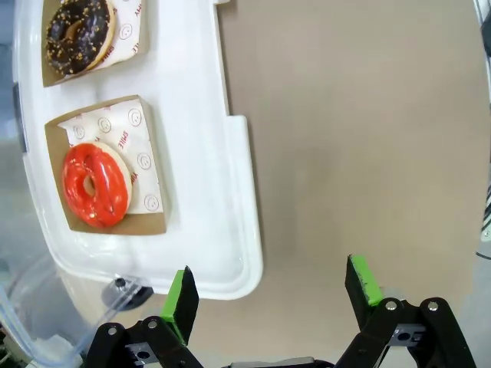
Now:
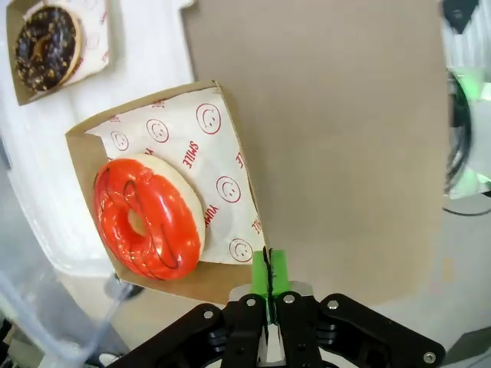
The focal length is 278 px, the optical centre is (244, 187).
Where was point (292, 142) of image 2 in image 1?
[322, 157]
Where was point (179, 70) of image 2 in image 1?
[209, 68]
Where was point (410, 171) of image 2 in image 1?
[445, 201]
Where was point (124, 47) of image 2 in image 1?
[156, 40]
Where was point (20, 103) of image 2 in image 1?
[45, 85]
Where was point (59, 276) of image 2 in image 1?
[59, 272]
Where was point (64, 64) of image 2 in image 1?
[94, 48]
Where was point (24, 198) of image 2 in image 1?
[35, 184]
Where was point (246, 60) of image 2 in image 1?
[281, 63]
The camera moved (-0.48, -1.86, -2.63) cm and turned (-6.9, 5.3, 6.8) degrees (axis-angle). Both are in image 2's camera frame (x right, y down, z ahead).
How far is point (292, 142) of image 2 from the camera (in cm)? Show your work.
In image 1: (322, 157)
Lens distortion: small
Without the rotation = (322, 157) rotated by (6.9, -5.3, -6.8) degrees = (290, 116)
Parallax in y = 116 - 142 = -26 px
Pixels from centre = 116 - 187 = -71 px
Depth = (focal length × move down - pixels from centre × move ahead) / parallax = (278 × (-1.86) - (-71) × (-2.63)) / (-26) = (-517.08 - 186.73) / (-26) = -703.81 / (-26) = 27.1 cm
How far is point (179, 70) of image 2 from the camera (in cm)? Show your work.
In image 1: (209, 68)
Lens distortion: too large to triangulate
Depth ≈ 23.4 cm
